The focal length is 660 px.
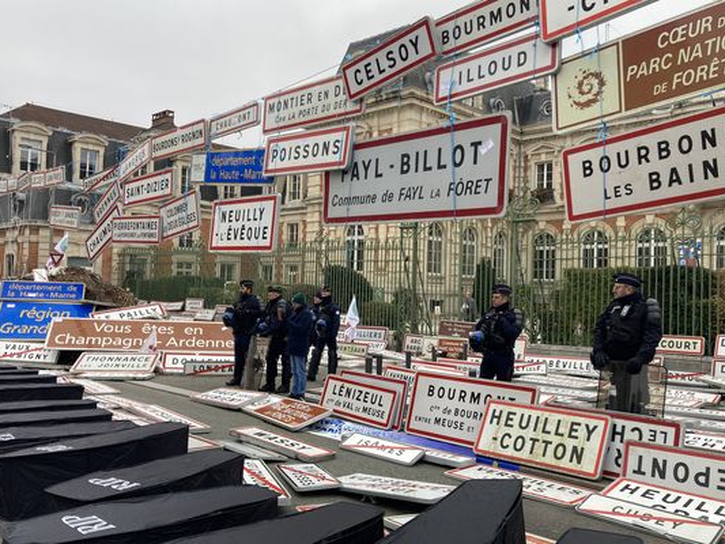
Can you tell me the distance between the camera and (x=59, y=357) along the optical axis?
577 inches

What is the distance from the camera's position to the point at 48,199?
43.8m

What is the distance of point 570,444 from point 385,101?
7070 mm

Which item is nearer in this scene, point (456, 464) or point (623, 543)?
point (623, 543)

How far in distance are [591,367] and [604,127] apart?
10.1m

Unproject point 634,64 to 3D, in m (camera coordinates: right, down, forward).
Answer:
(2.16, -1.65, 5.28)

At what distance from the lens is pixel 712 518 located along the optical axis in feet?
17.8

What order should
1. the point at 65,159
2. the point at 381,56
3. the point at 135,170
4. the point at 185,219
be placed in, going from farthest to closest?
1. the point at 65,159
2. the point at 135,170
3. the point at 185,219
4. the point at 381,56

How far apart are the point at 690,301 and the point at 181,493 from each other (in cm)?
1353

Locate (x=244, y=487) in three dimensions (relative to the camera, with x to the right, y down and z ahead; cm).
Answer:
(-81, 148, 449)

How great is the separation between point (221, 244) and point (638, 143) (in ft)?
18.8

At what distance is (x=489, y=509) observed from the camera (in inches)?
147

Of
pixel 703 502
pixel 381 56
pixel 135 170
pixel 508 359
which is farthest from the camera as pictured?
pixel 135 170

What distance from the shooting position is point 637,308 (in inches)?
298

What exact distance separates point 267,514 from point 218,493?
0.35 m

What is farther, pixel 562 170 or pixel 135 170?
pixel 135 170

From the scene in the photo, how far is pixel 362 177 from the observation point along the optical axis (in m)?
7.58

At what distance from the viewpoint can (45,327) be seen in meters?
16.4

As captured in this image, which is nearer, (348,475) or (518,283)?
(348,475)

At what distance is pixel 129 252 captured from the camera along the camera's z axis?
29832mm

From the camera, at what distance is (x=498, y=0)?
6.15m

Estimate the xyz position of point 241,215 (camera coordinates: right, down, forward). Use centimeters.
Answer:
(-166, -77, 899)

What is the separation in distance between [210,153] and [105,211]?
206 inches
